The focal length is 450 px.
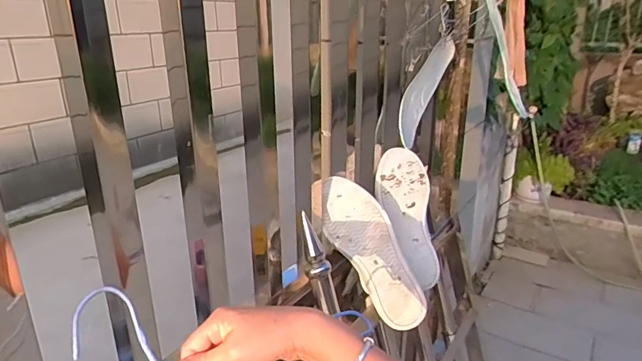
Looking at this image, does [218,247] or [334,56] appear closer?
[218,247]

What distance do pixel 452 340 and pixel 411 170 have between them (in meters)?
0.49

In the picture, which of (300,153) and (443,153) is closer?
(300,153)

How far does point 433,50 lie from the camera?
0.91m

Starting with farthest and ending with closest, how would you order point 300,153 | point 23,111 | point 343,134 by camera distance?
point 343,134 → point 300,153 → point 23,111

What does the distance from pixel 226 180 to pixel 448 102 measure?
0.84 metres

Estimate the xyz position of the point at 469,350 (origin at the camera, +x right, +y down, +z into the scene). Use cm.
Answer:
(38.5, 44.0, 116.1)

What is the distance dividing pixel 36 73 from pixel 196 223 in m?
0.22

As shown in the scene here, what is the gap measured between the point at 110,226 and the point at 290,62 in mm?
336

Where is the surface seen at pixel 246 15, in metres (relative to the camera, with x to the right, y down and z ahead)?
(-0.084, -0.187, 0.507)

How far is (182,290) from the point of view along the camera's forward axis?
0.53 metres

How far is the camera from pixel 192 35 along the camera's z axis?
440 mm

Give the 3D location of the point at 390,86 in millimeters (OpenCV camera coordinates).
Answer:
(138, -189, 894)

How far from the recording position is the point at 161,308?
20.51 inches

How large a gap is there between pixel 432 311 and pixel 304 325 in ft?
2.36

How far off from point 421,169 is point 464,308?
0.52m

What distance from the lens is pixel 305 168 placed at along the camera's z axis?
2.215 feet

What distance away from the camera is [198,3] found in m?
0.43

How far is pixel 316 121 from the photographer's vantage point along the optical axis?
65.1 cm

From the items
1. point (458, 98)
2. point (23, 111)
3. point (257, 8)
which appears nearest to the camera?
point (23, 111)

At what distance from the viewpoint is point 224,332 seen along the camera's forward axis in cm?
36.8

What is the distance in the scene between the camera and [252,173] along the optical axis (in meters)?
0.58

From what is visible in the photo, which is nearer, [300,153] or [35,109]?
[35,109]
